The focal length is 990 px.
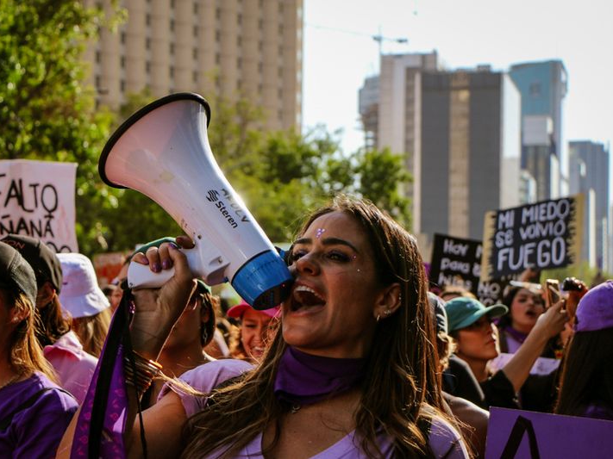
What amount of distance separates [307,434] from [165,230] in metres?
30.5

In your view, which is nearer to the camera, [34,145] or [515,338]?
[515,338]

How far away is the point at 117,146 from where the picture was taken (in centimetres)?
245

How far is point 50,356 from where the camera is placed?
3846 millimetres

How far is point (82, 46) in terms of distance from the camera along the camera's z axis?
1529cm

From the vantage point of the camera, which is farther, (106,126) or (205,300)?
(106,126)

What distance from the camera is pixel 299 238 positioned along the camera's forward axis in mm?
2596

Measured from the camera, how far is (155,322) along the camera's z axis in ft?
7.96

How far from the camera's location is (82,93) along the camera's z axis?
16.7 meters

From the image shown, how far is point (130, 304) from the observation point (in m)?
2.43

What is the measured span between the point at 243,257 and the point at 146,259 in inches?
10.3

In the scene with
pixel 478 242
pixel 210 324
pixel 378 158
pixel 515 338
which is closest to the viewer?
pixel 210 324

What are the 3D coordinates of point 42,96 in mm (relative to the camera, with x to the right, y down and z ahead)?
(-3921, -1973, 14697)

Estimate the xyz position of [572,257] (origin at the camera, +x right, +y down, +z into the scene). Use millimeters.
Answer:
(2274, 236, 8403)

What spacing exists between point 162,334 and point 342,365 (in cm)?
46

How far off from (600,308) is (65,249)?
4253 millimetres

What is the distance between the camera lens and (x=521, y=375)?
15.5ft

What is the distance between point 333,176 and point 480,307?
4116 cm

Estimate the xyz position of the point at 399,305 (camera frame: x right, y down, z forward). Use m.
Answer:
(0.25, 0.20, 2.61)

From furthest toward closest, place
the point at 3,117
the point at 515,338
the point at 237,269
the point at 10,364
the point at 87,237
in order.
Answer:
1. the point at 87,237
2. the point at 3,117
3. the point at 515,338
4. the point at 10,364
5. the point at 237,269

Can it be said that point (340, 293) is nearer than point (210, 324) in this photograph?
Yes

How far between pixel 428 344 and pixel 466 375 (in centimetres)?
185

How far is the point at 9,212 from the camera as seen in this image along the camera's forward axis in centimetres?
679
